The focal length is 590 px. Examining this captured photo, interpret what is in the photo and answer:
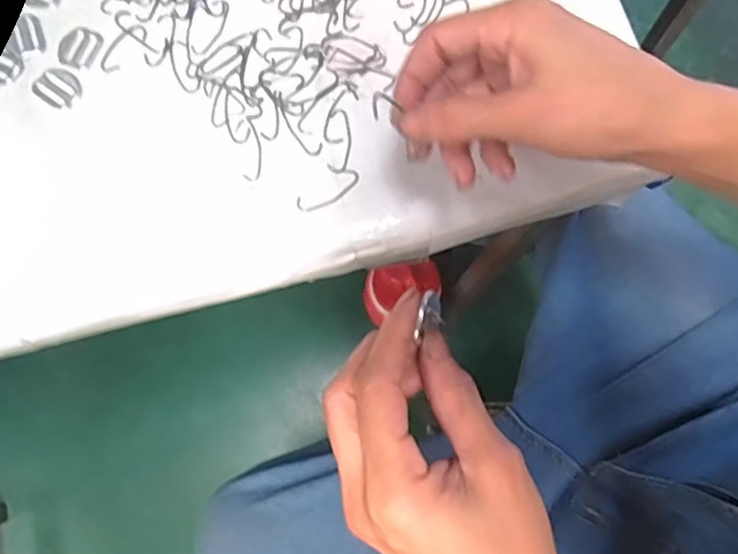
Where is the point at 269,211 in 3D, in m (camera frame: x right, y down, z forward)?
(-0.059, -0.039, 0.347)

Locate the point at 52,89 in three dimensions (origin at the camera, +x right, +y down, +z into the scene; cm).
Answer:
(-19.5, -11.6, 36.2)

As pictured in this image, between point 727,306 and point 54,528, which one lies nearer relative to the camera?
point 727,306

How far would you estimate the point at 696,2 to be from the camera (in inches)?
31.12

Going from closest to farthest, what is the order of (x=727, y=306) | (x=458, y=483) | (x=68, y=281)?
1. (x=458, y=483)
2. (x=68, y=281)
3. (x=727, y=306)

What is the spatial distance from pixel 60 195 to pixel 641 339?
401mm

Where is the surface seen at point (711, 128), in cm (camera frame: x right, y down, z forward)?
(13.4, -5.8, 22.9)

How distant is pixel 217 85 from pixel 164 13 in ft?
0.201

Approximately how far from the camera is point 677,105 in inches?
8.95

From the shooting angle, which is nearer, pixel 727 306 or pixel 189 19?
pixel 189 19

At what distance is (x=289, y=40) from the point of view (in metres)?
0.367

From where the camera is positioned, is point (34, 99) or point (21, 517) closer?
point (34, 99)

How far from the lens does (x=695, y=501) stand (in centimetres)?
29.1

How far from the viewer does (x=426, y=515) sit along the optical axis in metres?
0.199

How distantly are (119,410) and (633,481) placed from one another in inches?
37.78

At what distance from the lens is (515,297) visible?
1.153 meters

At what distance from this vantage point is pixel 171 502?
105.6cm

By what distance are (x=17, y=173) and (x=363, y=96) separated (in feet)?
0.705

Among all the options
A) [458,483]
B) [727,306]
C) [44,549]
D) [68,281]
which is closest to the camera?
[458,483]

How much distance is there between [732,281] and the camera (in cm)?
42.9

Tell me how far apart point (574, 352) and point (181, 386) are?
82.7 cm

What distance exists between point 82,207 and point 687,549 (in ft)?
1.251

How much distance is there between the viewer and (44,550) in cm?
106.4
